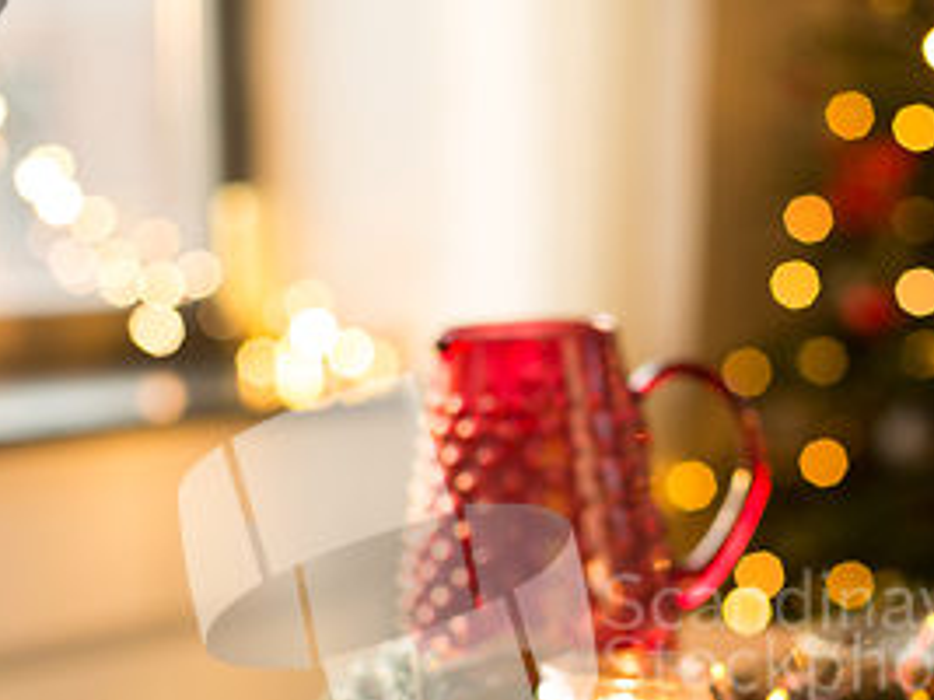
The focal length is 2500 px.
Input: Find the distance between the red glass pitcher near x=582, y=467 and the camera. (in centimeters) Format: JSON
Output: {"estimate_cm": 123.4}
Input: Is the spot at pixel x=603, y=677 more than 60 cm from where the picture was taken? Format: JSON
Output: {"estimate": true}
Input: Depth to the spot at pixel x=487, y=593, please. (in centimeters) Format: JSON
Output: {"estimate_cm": 122.3}
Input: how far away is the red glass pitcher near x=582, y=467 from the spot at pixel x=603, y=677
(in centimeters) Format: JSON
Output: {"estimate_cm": 12.1}
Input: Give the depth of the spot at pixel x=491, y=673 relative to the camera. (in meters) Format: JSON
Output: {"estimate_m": 1.228}
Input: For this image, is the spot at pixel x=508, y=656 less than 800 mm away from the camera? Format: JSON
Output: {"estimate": false}
